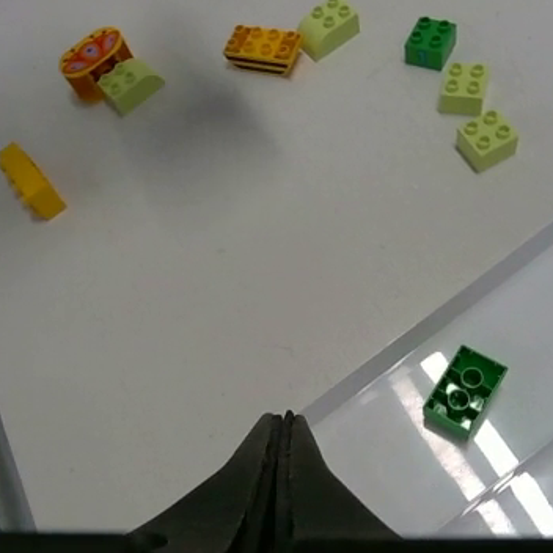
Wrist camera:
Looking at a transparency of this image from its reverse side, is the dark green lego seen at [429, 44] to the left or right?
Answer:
Left
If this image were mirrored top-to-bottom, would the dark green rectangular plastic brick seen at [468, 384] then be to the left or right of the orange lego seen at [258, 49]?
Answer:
Right
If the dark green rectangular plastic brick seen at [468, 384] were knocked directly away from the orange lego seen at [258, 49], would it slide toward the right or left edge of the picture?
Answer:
Right
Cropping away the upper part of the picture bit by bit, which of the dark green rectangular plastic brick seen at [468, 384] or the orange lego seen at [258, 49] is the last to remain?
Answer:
The dark green rectangular plastic brick
